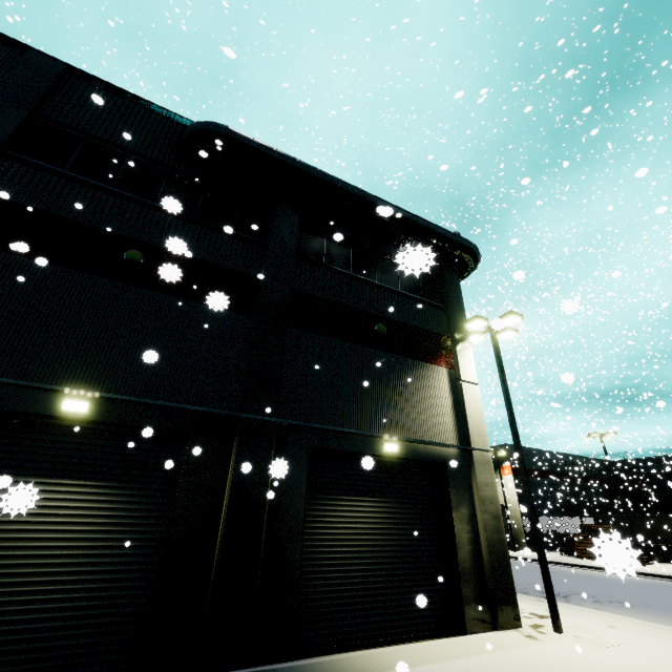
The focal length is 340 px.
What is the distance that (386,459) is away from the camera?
35.1 ft

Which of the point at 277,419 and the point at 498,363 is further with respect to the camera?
the point at 498,363

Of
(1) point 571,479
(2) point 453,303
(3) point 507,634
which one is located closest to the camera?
(3) point 507,634

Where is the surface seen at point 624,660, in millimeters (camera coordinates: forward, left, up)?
(7574, -6497, -7326)

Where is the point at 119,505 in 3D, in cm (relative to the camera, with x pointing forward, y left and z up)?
(716, 462, -361)

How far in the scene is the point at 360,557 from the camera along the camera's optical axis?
9.00 m

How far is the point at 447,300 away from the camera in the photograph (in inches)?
575

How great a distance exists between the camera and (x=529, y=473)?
132ft

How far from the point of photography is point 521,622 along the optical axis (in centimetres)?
978

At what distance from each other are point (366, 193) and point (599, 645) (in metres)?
15.2

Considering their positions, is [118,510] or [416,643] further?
[416,643]

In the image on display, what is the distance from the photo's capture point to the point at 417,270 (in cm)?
125

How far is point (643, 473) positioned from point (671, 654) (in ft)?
168

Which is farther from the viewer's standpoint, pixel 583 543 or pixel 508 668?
pixel 583 543

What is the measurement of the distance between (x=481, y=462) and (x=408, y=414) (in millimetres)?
3121

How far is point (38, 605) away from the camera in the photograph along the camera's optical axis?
607 cm

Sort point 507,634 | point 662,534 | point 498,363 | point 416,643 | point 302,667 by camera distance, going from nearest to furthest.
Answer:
point 302,667, point 416,643, point 507,634, point 498,363, point 662,534

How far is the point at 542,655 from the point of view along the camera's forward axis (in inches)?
304

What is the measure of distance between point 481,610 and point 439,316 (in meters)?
9.80

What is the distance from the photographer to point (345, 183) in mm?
12773

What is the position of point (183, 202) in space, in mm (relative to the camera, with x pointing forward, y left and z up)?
(10805, 4913, 4305)

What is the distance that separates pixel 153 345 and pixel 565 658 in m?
12.1

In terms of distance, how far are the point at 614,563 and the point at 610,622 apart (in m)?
14.5
